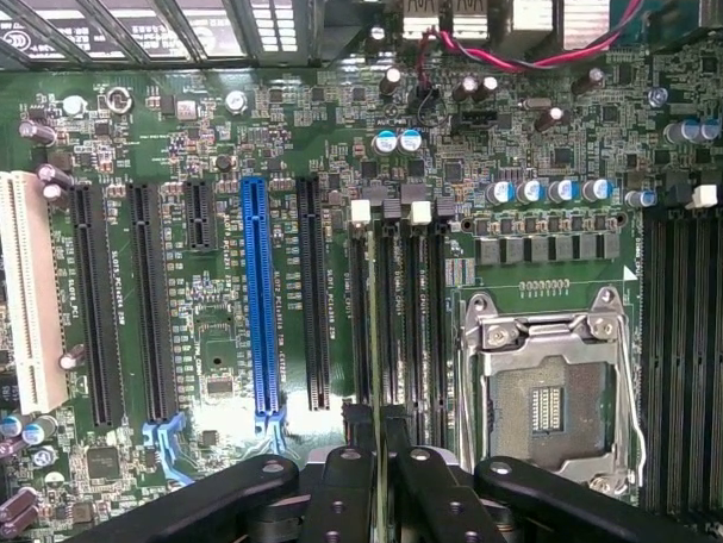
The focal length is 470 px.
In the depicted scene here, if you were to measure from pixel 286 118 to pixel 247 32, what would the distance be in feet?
0.119

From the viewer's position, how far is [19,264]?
0.535 ft

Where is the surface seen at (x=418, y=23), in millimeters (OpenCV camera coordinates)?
(20, -88, 168)

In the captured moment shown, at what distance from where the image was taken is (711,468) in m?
0.207

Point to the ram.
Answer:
(381, 493)

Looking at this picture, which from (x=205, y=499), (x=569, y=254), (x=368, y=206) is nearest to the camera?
(x=205, y=499)

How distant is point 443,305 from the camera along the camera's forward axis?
190 millimetres

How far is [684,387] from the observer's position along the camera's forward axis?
0.668ft

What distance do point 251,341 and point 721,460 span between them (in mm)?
214

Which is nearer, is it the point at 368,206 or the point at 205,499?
the point at 205,499

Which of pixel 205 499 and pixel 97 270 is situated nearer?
pixel 205 499

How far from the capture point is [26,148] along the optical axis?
173 millimetres

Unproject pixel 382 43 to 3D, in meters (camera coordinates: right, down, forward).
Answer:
(0.008, -0.086, 0.178)

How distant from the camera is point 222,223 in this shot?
18.2 cm

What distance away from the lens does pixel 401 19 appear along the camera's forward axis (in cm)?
16.9

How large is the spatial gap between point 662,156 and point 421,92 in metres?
0.108

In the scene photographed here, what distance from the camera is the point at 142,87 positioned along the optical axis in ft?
0.577

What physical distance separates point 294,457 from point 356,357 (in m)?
0.048
